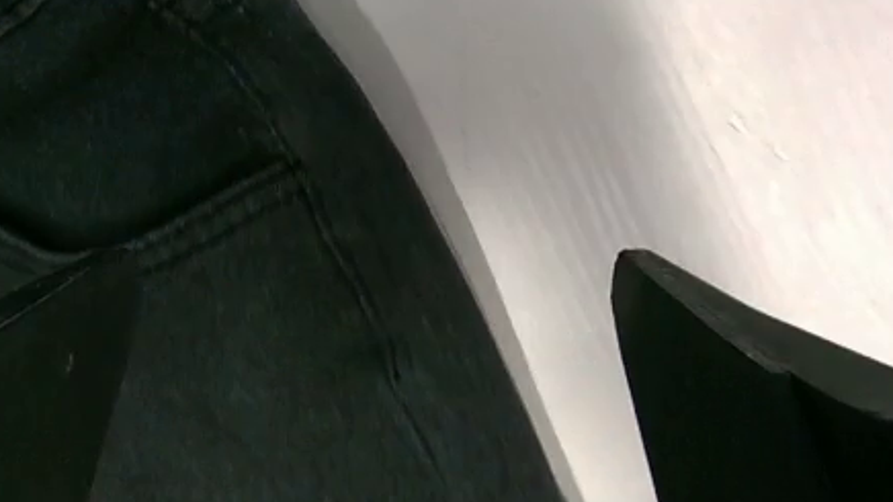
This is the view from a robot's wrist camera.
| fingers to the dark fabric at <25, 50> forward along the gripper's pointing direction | 5.5cm. |
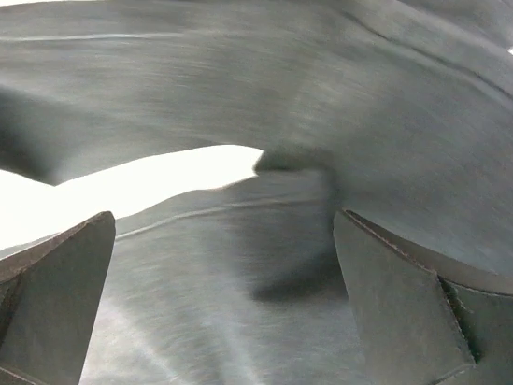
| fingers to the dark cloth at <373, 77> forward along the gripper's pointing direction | 7.4cm. |
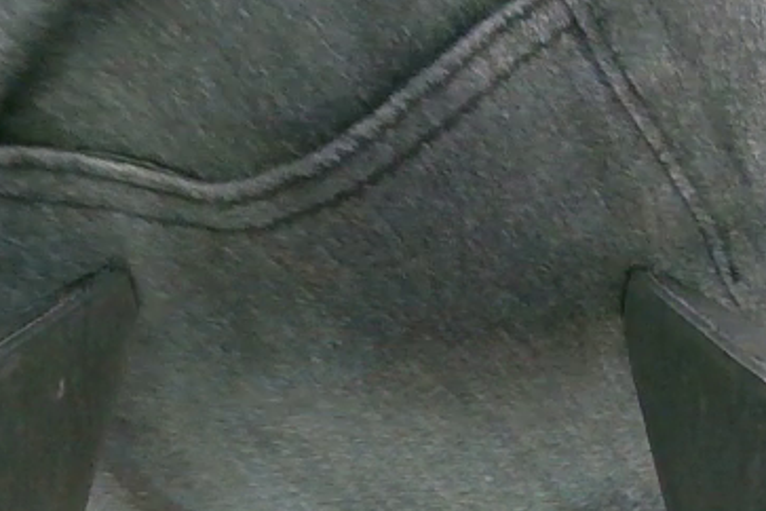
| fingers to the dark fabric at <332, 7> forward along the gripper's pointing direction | 2.5cm. |
